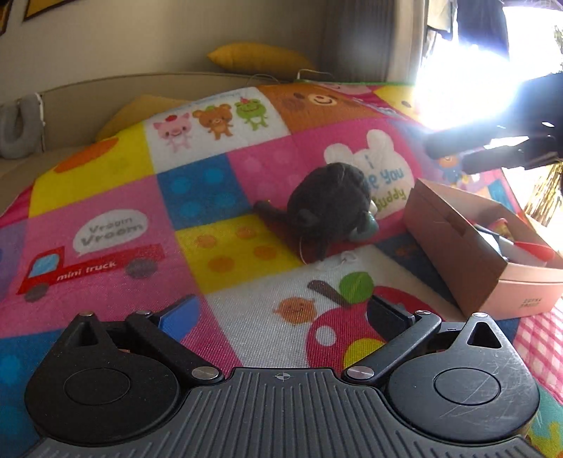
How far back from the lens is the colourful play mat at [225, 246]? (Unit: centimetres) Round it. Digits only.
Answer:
25
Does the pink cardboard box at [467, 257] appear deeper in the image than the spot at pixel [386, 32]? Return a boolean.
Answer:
False
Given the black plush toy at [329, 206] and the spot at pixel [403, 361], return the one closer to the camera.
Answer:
spot at pixel [403, 361]
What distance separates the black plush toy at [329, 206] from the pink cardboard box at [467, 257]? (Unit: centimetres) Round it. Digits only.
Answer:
15
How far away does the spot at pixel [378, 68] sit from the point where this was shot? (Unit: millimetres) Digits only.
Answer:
626
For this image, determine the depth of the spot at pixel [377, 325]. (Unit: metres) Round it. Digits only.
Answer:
0.12
